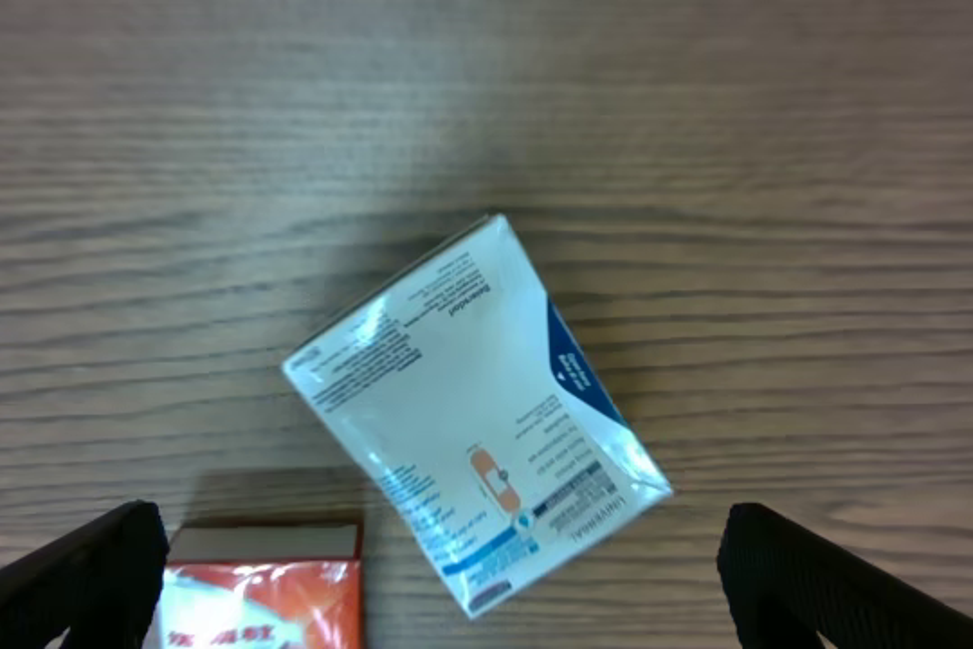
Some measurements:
tcp to the box at pixel [445, 379] along the approach axis, how far
In inches, please.
approx. 3.2 in
what's the side-to-side gap from the fingers to the box at pixel [445, 379]
In inches, please.
0.1 in to the right
